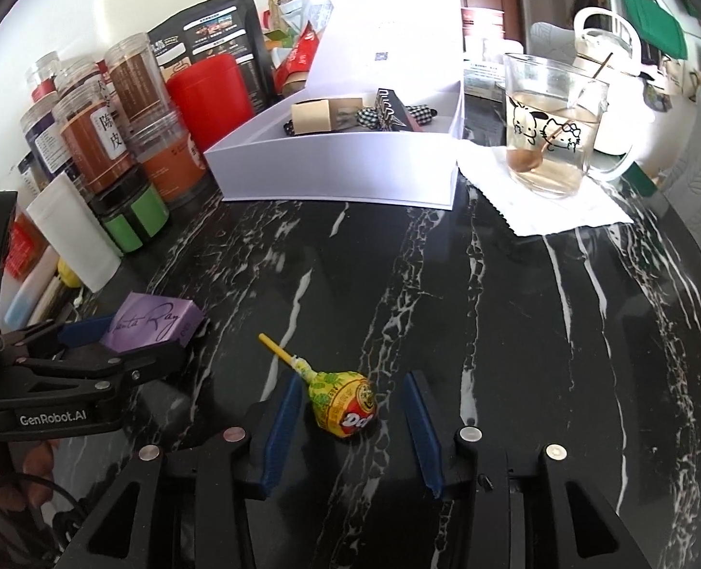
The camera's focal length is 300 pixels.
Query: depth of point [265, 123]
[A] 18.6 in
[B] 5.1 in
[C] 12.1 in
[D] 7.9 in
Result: C
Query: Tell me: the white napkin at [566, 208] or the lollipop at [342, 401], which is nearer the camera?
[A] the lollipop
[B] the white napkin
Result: A
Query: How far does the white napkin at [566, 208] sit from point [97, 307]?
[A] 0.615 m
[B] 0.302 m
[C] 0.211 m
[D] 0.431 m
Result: D
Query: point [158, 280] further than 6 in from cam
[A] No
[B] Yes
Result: B
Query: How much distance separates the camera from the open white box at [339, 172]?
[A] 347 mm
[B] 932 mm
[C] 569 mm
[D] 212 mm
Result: D
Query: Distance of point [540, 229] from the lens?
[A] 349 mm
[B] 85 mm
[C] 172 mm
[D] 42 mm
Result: C
